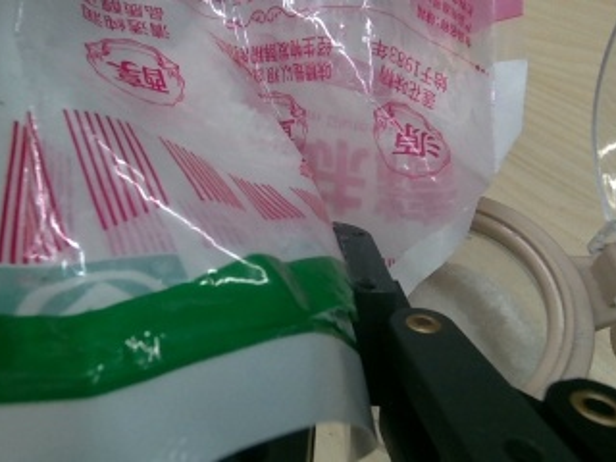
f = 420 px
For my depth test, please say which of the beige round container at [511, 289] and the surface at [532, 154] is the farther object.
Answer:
The surface at [532, 154].
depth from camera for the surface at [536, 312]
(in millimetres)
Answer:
198 mm.
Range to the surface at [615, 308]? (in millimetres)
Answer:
110 mm.
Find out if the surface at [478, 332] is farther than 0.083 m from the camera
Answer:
Yes.
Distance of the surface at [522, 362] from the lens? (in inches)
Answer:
7.4 in.
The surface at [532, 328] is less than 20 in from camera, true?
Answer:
Yes.
